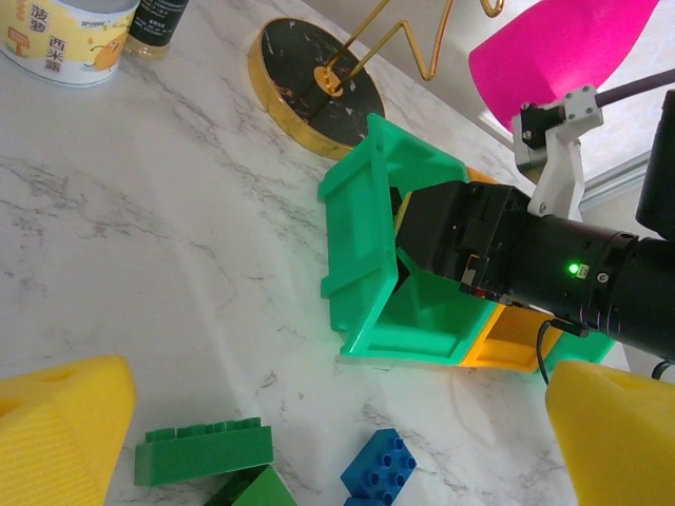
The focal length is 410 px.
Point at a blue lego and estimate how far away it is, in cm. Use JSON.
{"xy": [381, 469], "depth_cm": 27.5}
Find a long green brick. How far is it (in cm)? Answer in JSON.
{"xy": [191, 452], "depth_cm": 19.9}
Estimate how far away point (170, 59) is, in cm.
32.3
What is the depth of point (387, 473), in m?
0.276
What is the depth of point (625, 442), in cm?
7.4
